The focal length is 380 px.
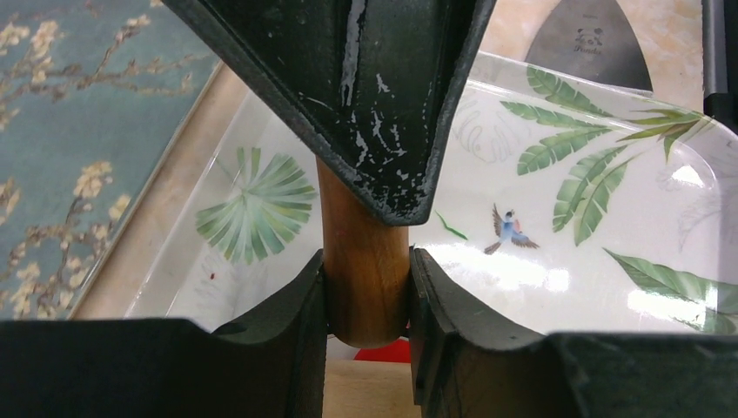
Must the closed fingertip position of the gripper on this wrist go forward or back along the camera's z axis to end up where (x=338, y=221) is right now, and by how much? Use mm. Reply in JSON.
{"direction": "back", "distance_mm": 48}

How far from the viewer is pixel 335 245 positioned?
0.11m

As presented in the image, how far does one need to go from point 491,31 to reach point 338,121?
24.4 cm

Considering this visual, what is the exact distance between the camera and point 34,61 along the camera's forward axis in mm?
256

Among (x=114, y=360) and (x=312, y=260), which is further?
(x=312, y=260)

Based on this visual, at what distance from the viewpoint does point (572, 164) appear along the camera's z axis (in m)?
0.23

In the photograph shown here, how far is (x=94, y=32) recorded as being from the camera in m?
0.27

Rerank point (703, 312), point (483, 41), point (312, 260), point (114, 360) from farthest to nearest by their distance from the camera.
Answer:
point (483, 41) > point (703, 312) > point (312, 260) > point (114, 360)

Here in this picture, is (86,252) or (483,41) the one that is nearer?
(86,252)

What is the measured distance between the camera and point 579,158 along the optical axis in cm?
23.3

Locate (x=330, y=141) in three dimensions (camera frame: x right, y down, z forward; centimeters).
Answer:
(-0.9, -1.4, 7.7)

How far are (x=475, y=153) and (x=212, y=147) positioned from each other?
0.17 m

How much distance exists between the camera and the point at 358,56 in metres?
0.07

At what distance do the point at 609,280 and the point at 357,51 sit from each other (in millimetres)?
204

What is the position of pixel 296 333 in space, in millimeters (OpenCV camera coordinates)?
(-15, 24, 72)

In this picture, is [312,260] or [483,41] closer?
[312,260]

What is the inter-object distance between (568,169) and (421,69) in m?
0.19

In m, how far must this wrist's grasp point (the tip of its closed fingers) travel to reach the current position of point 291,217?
0.09

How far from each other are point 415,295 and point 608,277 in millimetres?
154

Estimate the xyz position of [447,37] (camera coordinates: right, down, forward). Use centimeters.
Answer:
(1.4, -3.2, 7.0)

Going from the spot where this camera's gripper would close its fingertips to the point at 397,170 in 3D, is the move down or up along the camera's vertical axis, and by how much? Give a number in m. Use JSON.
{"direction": "up", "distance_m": 0.028}

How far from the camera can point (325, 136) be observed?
0.08 metres

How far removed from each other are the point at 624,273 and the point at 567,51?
0.511 feet

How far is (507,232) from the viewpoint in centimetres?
21.6

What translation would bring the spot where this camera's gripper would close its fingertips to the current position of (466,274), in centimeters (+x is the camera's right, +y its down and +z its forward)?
(5.0, 1.7, 5.8)

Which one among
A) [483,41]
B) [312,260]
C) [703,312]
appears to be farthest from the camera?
[483,41]

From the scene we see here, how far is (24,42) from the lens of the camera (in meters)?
0.26
